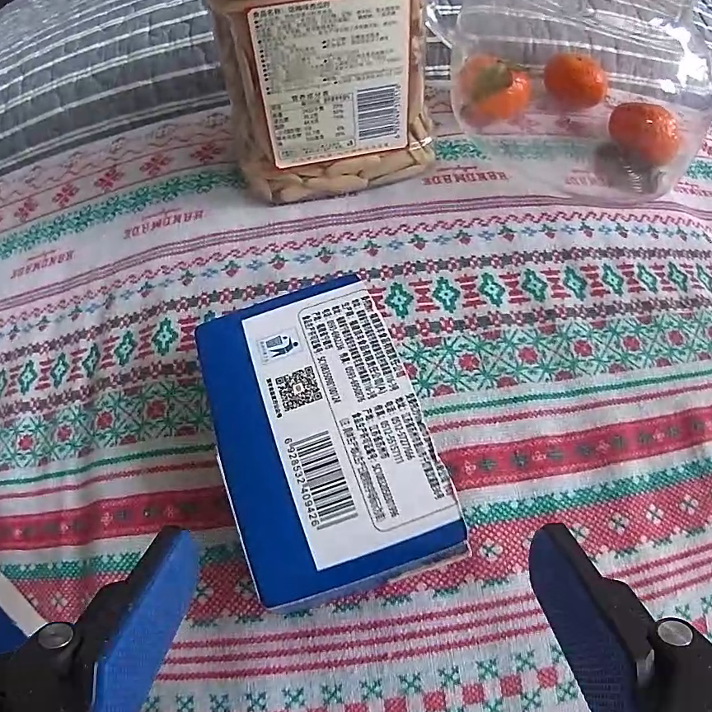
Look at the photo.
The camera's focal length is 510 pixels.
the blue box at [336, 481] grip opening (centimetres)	6
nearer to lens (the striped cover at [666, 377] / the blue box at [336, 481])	blue box
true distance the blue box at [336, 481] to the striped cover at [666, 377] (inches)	5
